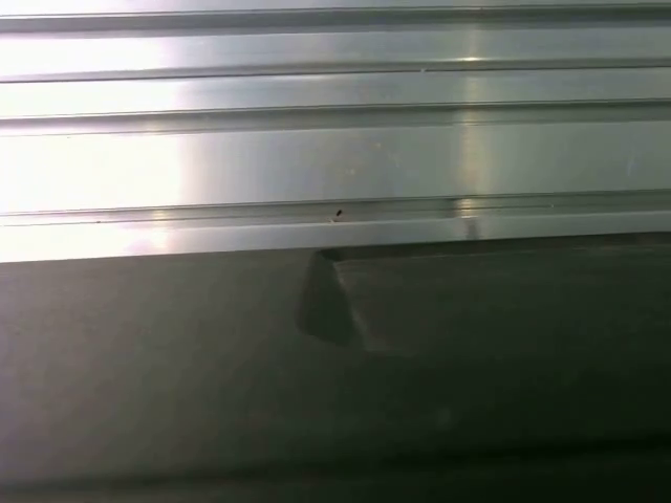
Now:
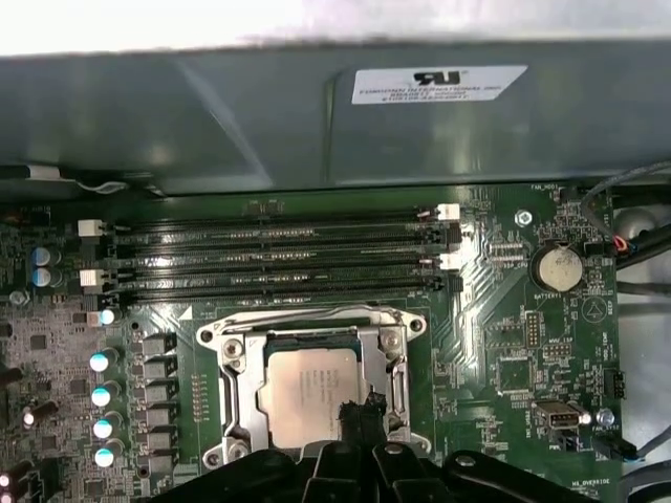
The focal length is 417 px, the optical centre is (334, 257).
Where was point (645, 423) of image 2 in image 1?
out of view
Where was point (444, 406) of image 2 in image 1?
out of view
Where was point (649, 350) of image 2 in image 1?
out of view
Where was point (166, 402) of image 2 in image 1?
out of view
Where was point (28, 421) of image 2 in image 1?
out of view
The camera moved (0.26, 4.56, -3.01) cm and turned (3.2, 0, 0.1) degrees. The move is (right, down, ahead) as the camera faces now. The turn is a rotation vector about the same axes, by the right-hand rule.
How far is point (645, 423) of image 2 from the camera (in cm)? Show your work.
Same point in image 1: out of view, so can't triangulate
Depth: about 21.1 cm
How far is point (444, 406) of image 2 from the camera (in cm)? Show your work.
Same point in image 1: out of view, so can't triangulate
Depth: about 19.2 cm
